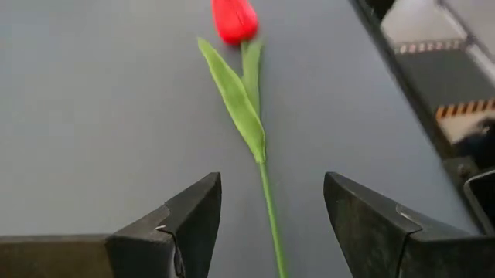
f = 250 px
| horizontal and vertical end effector correction for the leaf at [229, 84] | left: 3 cm, up: 3 cm |
| pre-approach gripper alignment for the stem at [279, 254] | right: 1 cm, down: 5 cm |
| gripper advance to level with the leaf at [229, 84] | 8 cm |
